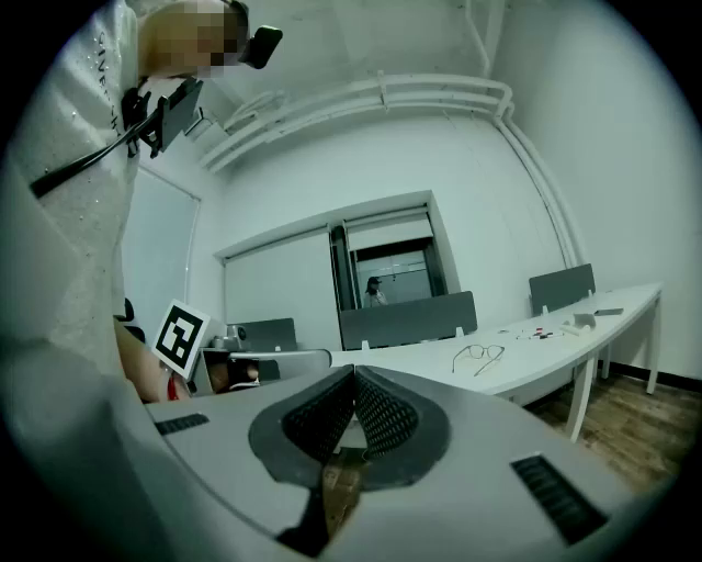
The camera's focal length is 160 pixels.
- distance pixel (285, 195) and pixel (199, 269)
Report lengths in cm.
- about 118.1 cm
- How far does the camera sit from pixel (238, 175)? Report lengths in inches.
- about 67.1 in
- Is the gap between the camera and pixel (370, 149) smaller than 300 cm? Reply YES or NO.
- YES
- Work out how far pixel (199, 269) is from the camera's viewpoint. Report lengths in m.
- about 1.354 m
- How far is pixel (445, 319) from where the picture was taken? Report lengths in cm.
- about 91.2 cm
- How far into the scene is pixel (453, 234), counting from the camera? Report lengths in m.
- about 1.045 m
